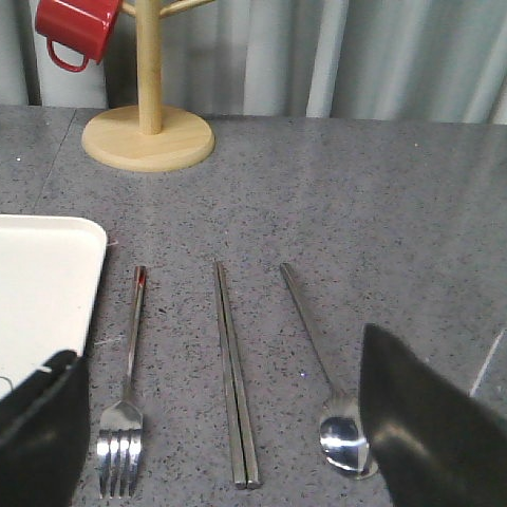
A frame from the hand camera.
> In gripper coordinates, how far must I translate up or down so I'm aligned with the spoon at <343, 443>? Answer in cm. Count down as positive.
14.5
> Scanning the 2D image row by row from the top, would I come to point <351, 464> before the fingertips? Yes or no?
No
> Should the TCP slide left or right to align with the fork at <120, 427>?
left
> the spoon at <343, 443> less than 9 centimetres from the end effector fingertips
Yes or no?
No
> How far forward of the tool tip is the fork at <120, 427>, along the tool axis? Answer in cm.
14.5
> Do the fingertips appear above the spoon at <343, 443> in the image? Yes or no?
Yes
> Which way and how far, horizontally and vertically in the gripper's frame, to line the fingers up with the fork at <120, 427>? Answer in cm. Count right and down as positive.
[-6.0, 13.4]
